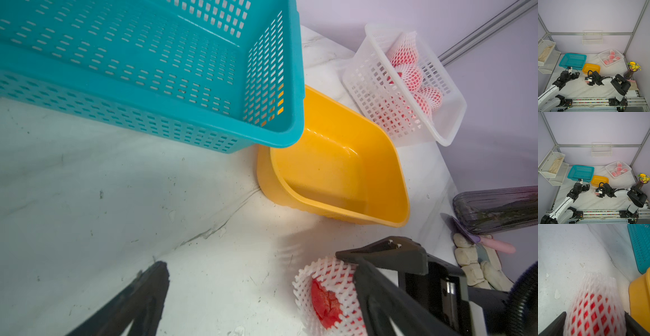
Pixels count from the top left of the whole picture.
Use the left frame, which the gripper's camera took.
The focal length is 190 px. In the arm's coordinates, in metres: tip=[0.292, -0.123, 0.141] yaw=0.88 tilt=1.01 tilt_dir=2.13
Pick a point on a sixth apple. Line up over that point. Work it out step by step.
Sixth apple: at (326, 300)
Where the gripper would land: (210, 269)
Offset right in the picture ≈ 0.101 m
Offset up in the picture ≈ -0.025 m
Picture right, in the arm's axes = (cos(yaw), sin(yaw)) = (cos(0.88), sin(0.88)) = (0.637, 0.771)
Picture up, in the arm's axes = (-sin(yaw), cos(yaw)) = (-0.771, 0.637)
Move = offset right × picture right + offset up × picture up = 0.101 × (0.637, 0.771) + (-0.025) × (-0.771, 0.637) = (0.084, 0.062) m
Goal = tip + move = (0.292, -0.123) + (0.084, 0.062) = (0.376, -0.061) m
Length of the move = √(0.084² + 0.062²) = 0.104 m
Lined up before the move (within 0.02 m)? 0.104 ≥ 0.02, so no
